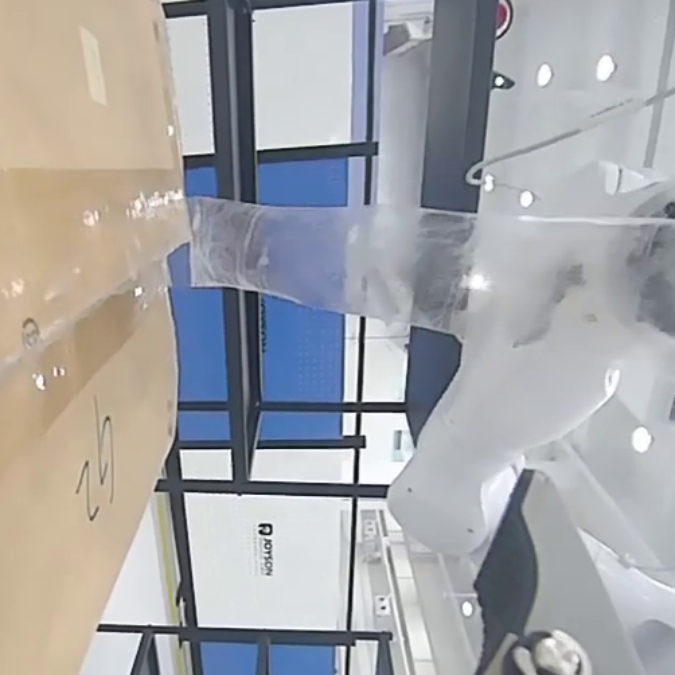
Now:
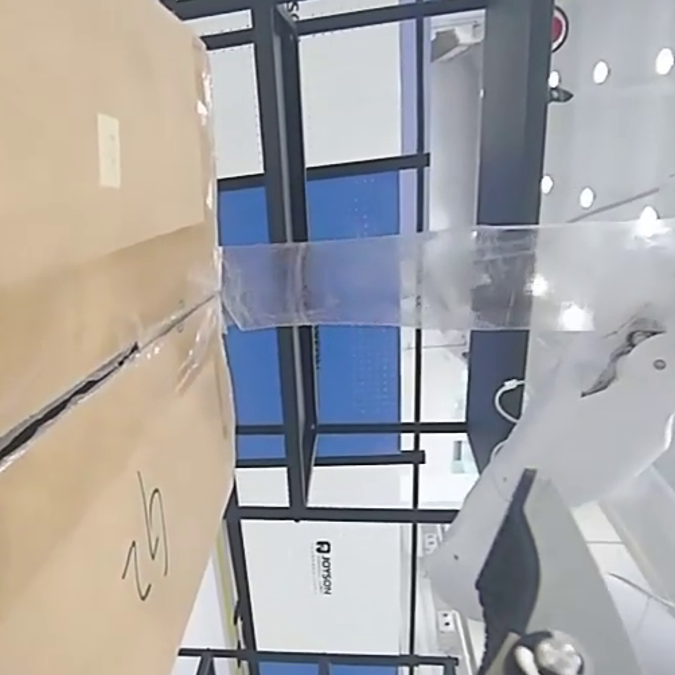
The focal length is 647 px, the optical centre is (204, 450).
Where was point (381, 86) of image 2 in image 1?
[332, 75]
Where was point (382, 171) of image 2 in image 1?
[331, 157]
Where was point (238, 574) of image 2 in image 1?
[181, 554]
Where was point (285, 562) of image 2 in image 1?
[228, 544]
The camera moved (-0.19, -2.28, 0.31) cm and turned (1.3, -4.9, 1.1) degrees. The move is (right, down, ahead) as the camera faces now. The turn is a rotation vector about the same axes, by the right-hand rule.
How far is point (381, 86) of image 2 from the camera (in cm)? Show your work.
In image 1: (332, 75)
Lens distortion: too large to triangulate
Depth ≈ 260.7 cm
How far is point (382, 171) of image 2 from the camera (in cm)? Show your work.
In image 1: (331, 157)
Lens distortion: small
Without the rotation = (331, 157) rotated by (-1.3, 4.9, -1.1) degrees = (382, 166)
Parallax in y = 166 - 171 = -5 px, too small to triangulate
Depth ≈ 271.0 cm
